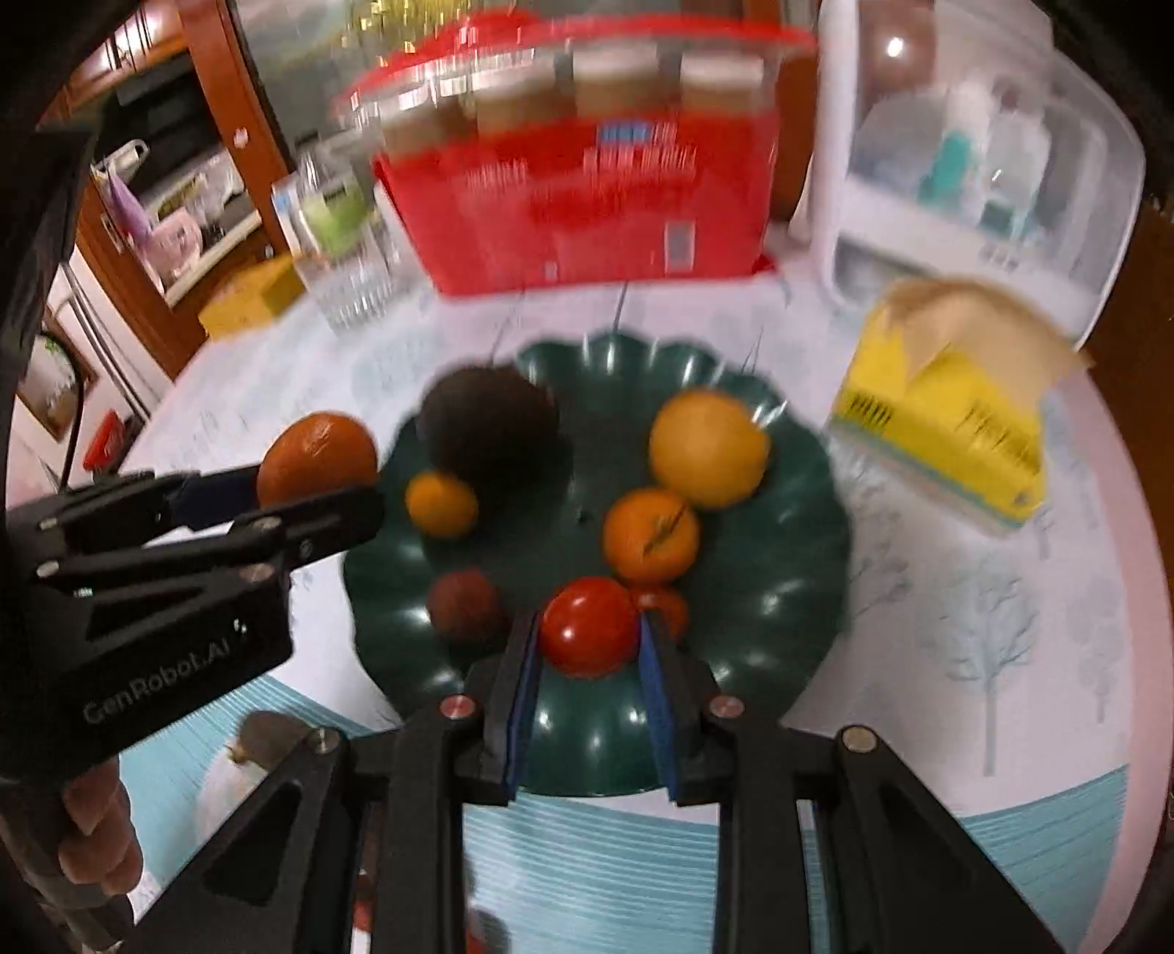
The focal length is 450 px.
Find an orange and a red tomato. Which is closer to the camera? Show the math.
Orange: pixel (650, 528), depth ~ 17.3 cm
Red tomato: pixel (588, 634), depth ~ 10.6 cm
Depths: 10.6 < 17.3
Closer: red tomato
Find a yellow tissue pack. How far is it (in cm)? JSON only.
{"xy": [952, 372], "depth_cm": 16.4}
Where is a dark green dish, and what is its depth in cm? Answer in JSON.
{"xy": [764, 588], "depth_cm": 18.3}
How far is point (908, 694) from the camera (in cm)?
15.5
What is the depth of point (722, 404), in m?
0.184
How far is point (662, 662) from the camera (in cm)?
9.2
